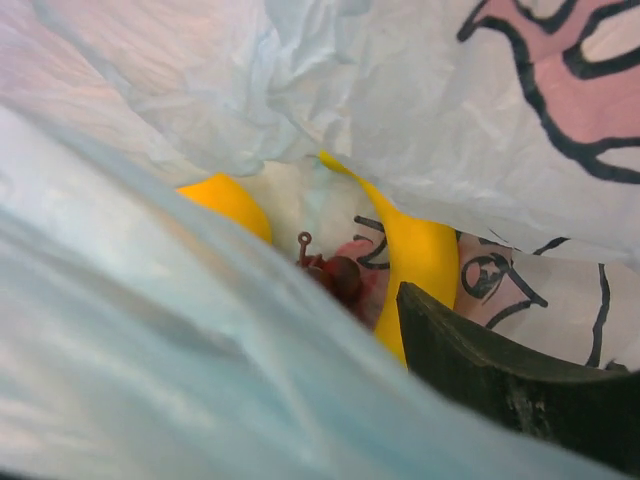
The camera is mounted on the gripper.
L/R of the curved banana at 423,247 w.r.t. gripper: Right
